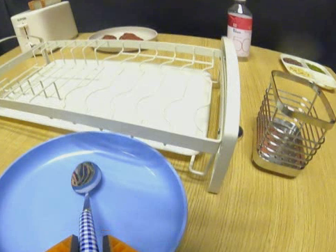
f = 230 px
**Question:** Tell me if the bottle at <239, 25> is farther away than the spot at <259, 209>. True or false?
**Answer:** True

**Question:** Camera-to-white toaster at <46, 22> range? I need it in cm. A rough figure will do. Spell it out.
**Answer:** Forty-nine centimetres

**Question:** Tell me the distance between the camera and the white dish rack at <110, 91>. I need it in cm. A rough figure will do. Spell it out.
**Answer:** Thirty-six centimetres

